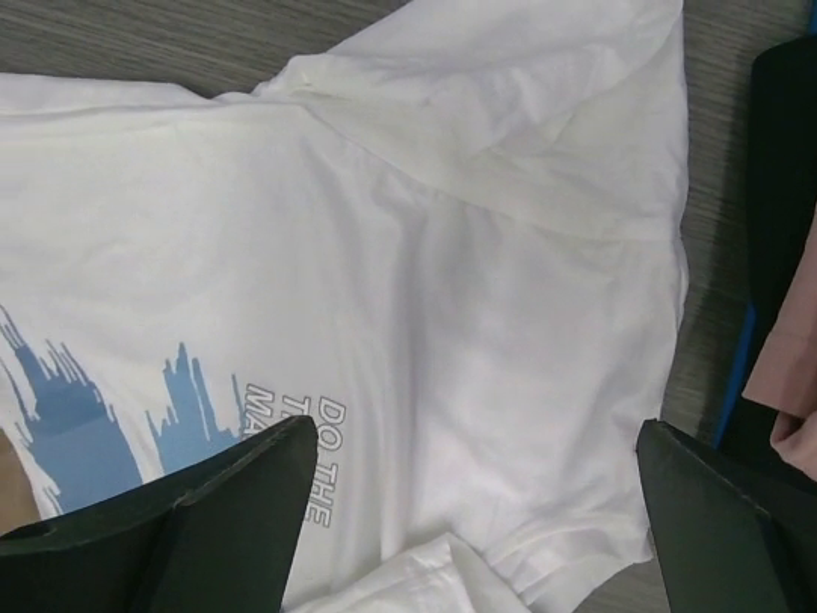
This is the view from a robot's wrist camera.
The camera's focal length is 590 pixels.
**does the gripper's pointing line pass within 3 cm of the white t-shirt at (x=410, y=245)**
No

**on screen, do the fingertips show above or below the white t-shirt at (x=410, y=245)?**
The fingertips appear below the white t-shirt at (x=410, y=245) in the photo.

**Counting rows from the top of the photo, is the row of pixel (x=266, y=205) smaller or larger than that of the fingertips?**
The row number is smaller for pixel (x=266, y=205).

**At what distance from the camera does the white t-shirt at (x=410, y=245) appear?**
That's 25.7 cm.

